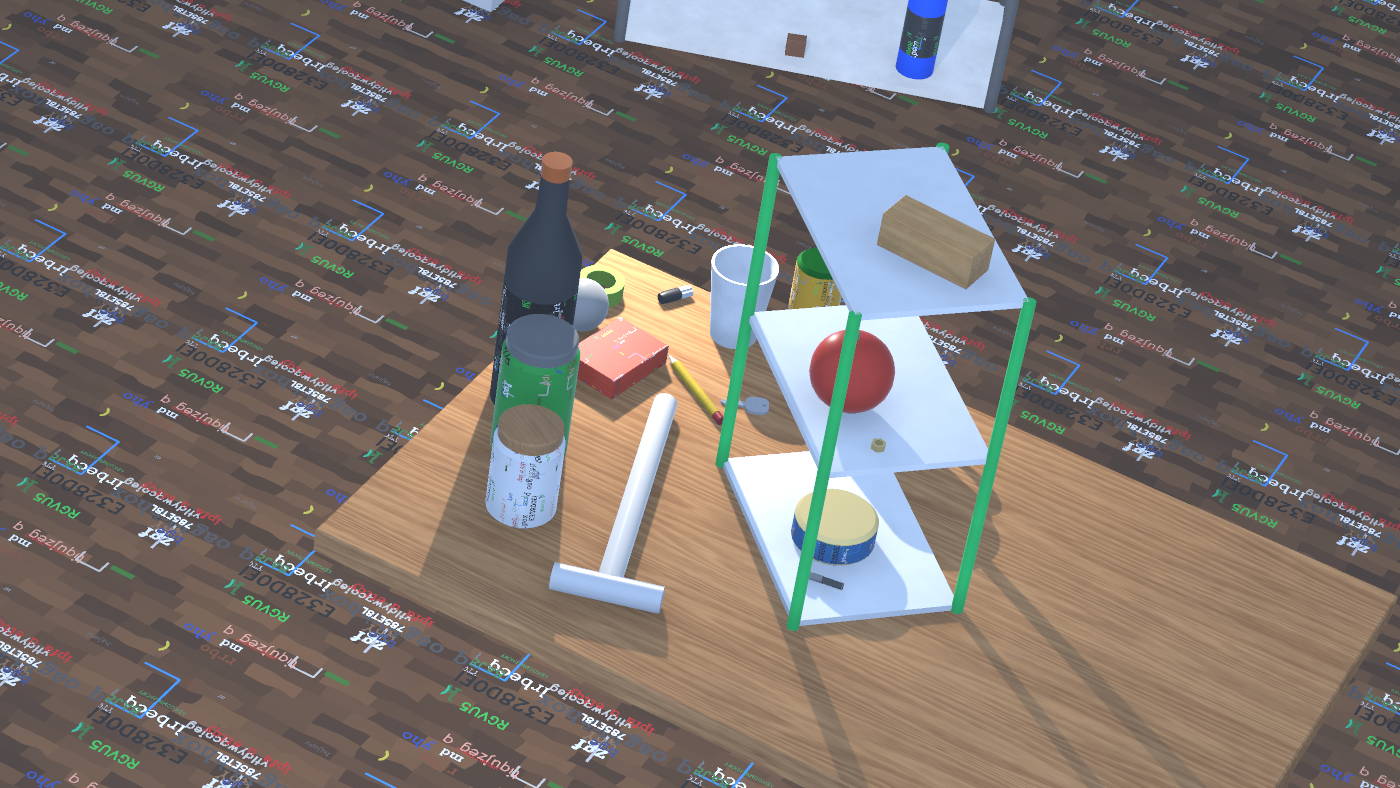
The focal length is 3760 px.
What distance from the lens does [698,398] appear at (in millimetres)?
3925

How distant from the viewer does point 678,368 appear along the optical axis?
155.70 inches

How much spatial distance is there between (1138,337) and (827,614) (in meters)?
1.86

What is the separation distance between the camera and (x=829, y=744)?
11.661 feet

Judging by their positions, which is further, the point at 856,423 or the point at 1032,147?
the point at 1032,147

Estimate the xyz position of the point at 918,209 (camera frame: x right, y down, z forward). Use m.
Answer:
(0.204, -0.172, 3.513)

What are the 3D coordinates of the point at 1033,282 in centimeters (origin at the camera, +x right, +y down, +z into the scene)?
(49.0, -16.4, 552.5)

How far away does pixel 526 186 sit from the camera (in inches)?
218.24

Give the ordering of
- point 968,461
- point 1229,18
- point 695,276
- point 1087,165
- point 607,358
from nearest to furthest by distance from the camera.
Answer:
point 968,461, point 607,358, point 695,276, point 1087,165, point 1229,18

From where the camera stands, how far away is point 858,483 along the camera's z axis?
12.629ft

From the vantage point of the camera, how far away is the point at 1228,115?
19.492 ft

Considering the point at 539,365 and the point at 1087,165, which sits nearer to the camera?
the point at 539,365

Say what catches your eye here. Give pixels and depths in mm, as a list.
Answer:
- box (619,357): 3930 mm
- block (935,242): 3481 mm

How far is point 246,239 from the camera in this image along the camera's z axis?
5.35m

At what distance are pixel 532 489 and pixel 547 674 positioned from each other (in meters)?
1.07

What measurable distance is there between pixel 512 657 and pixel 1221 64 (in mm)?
1898

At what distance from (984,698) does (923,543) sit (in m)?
0.22

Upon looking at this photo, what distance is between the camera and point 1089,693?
3.66 meters
